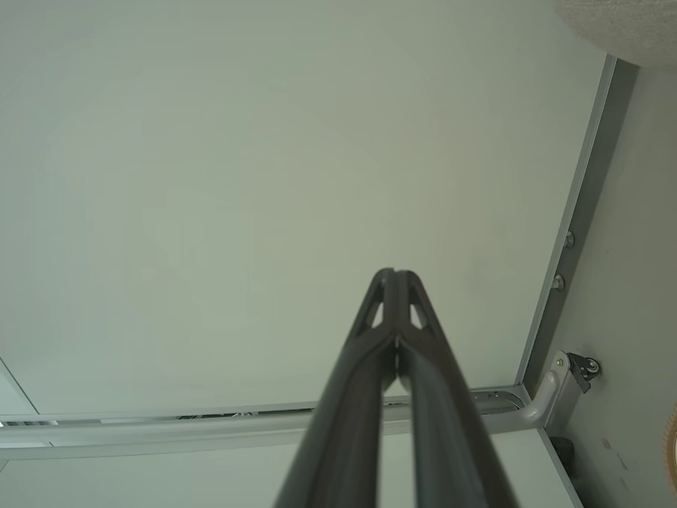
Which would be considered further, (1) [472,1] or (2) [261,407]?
(2) [261,407]

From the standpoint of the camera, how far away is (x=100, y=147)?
619mm

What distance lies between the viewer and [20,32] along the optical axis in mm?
539

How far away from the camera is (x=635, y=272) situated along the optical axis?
22.66 inches

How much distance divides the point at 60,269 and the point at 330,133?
0.56m

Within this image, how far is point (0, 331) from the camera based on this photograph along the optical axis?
0.79 metres

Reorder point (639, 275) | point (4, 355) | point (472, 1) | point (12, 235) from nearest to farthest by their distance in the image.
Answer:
point (472, 1) < point (639, 275) < point (12, 235) < point (4, 355)

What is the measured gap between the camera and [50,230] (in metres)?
0.69

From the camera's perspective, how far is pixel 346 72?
0.56 meters

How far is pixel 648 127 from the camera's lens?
1.744 ft

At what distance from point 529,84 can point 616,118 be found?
0.20 metres

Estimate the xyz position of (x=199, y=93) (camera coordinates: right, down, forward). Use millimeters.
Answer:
(-209, -244, 581)

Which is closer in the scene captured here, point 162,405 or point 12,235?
point 12,235

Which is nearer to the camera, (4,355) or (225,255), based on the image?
(225,255)

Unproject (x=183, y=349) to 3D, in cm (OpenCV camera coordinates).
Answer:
(-32.6, 20.2, 82.5)

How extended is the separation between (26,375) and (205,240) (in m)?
0.54

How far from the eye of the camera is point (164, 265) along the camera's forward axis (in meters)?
0.72

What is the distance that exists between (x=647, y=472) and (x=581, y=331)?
0.892 feet

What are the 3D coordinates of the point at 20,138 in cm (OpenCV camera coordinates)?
(-49.1, -17.9, 60.9)

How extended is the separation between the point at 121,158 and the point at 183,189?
0.10 m

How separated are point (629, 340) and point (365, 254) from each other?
504 mm

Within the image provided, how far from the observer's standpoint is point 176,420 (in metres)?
0.84

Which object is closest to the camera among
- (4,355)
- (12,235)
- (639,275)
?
(639,275)
